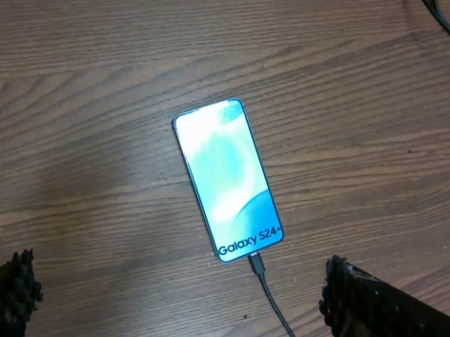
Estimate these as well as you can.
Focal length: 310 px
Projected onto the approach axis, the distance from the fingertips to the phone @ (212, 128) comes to 23 cm.
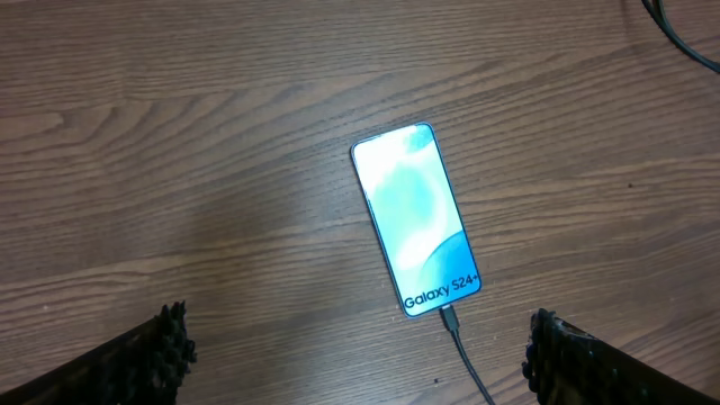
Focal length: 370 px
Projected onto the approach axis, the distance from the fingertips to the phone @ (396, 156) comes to 23 cm.
